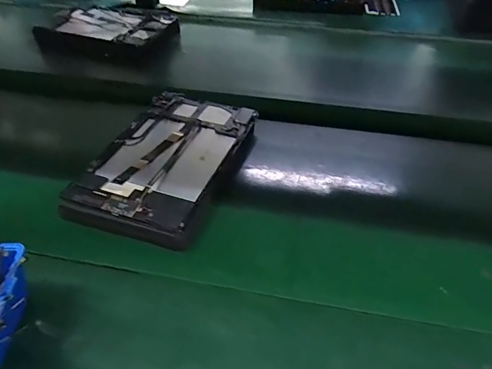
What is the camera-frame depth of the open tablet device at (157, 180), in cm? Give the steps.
Edges: (60, 215), (257, 112)
True size across the line of sight ≈ 27.7 cm
Size in the image = sqrt((257 - 60)^2 + (215 - 112)^2) = 222 px
Focal length ≈ 400 px
Depth = focal length * true size / size in the image = 400 * 27.7 / 222 = 49.9 cm
